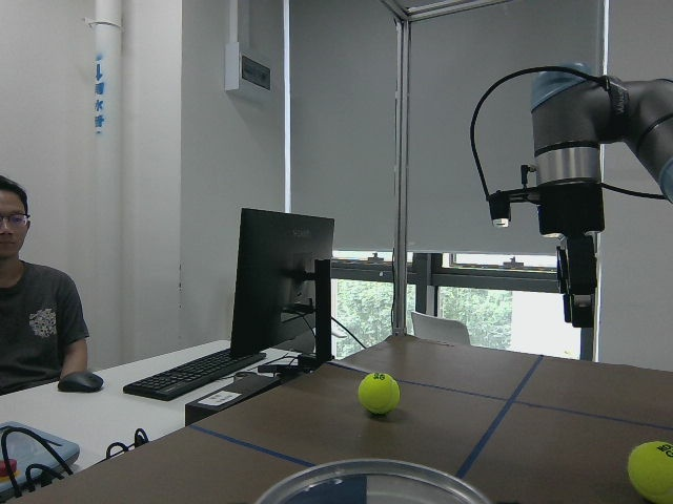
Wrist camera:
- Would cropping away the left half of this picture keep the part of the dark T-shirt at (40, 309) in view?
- no
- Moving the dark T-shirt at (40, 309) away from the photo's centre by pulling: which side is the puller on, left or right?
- left
